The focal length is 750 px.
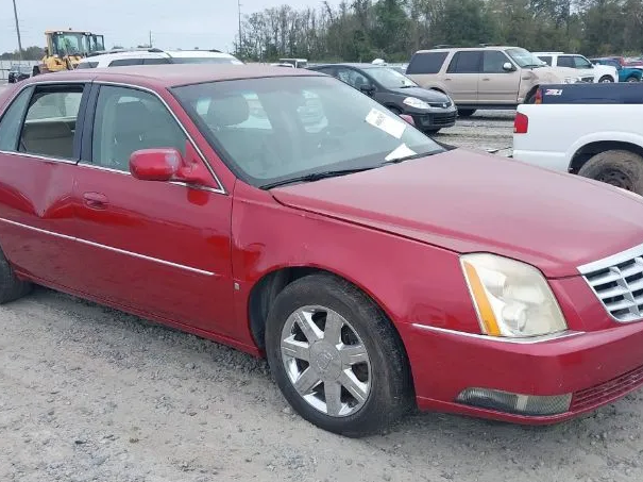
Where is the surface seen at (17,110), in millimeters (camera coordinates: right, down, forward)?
(-2051, -881, 5102)

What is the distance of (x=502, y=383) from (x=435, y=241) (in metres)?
0.62

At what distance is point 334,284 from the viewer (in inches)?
128

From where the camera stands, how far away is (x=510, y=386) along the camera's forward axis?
287 cm

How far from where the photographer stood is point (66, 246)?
453 cm

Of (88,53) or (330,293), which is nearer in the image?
(330,293)

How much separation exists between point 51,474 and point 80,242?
5.24 feet

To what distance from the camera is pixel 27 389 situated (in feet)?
13.3

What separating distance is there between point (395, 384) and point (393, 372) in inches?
2.2

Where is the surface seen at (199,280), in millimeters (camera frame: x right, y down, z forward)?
(-621, 200, 3811)

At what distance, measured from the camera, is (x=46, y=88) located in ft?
16.3

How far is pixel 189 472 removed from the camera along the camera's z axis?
3.19 metres

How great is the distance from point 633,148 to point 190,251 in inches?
213

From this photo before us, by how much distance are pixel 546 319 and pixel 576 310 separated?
0.12 m

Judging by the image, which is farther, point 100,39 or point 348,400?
point 100,39

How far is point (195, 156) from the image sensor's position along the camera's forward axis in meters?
3.83

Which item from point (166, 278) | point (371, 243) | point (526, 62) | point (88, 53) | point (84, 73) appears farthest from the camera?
point (88, 53)

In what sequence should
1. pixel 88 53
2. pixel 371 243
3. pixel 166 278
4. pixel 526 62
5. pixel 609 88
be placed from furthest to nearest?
pixel 88 53 → pixel 526 62 → pixel 609 88 → pixel 166 278 → pixel 371 243

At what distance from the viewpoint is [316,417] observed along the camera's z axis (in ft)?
11.5

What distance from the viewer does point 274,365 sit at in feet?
11.8

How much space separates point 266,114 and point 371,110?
0.80m

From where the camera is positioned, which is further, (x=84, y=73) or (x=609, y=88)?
(x=609, y=88)

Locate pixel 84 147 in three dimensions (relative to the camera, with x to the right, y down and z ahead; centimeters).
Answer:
(-140, -55, 445)
